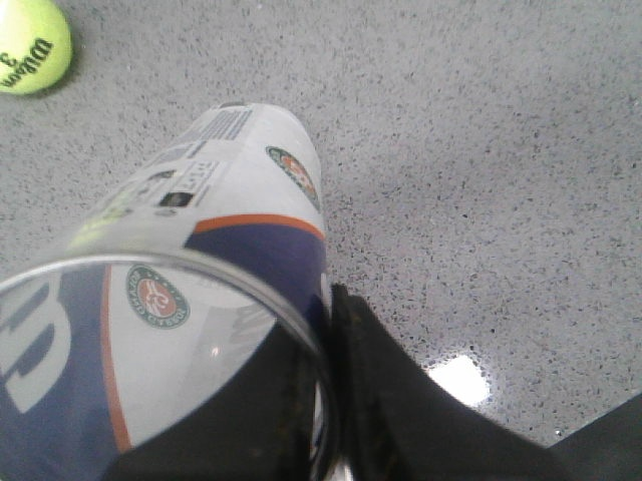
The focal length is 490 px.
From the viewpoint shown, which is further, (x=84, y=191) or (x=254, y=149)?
(x=84, y=191)

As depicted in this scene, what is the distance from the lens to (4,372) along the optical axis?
118 millimetres

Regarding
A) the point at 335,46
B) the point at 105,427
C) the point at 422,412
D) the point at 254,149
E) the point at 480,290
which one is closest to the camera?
the point at 422,412

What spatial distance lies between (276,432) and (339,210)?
0.252 m

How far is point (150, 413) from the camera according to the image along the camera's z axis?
13.7 cm

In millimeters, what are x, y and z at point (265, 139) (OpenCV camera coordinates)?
(-19, -27, 169)

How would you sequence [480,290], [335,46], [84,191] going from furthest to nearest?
1. [335,46]
2. [84,191]
3. [480,290]

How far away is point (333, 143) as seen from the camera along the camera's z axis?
32.3 centimetres

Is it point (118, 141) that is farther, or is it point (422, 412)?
point (118, 141)

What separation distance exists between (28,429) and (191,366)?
0.043 metres

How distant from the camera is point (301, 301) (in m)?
0.102

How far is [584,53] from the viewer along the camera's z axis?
33.4cm

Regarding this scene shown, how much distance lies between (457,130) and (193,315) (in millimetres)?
229

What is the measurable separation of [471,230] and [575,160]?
0.268 feet

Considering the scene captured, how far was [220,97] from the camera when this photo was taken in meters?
0.334

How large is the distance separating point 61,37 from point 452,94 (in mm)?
254

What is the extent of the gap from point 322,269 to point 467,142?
0.725ft

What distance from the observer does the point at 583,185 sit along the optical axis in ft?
1.016

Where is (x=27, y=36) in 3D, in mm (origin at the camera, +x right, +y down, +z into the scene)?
(-175, -108, 295)

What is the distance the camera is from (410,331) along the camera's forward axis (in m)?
0.290

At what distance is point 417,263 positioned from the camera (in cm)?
30.1

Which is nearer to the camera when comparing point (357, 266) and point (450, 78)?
point (357, 266)

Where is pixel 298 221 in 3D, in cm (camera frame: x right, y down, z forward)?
(-0.6, 0.1, 12.9)
